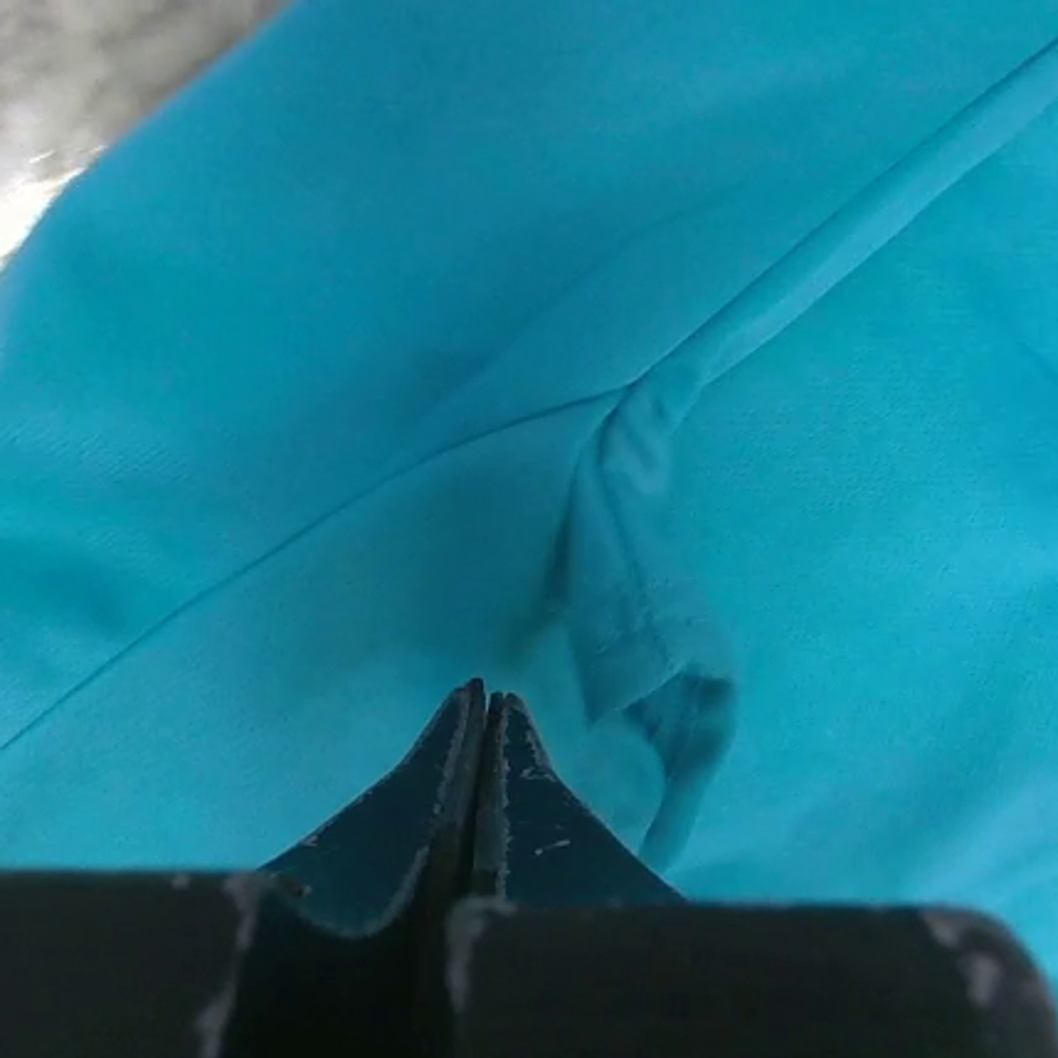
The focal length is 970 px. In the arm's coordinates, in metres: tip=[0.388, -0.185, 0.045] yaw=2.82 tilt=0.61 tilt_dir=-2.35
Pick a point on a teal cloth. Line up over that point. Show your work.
Teal cloth: at (797, 388)
Going straight down, the gripper lands at: (456, 652)
Error right in the image ≈ 0.064 m
Error up in the image ≈ 0.045 m
Image right, in the arm's axes = (cos(yaw), sin(yaw)) = (cos(2.82), sin(2.82)) = (-0.949, 0.316)
Image up, in the arm's axes = (-sin(yaw), cos(yaw)) = (-0.316, -0.949)
Move = error right × image right + error up × image up = 0.064 × (-0.949, 0.316) + 0.045 × (-0.316, -0.949) = (-0.075, -0.022) m
Target = tip + move = (0.388, -0.185) + (-0.075, -0.022) = (0.313, -0.207) m
Length of the move = √((-0.075)² + (-0.022)²) = 0.078 m
Lined up before moving (within 0.02 m)? 0.078 ≥ 0.02, so no
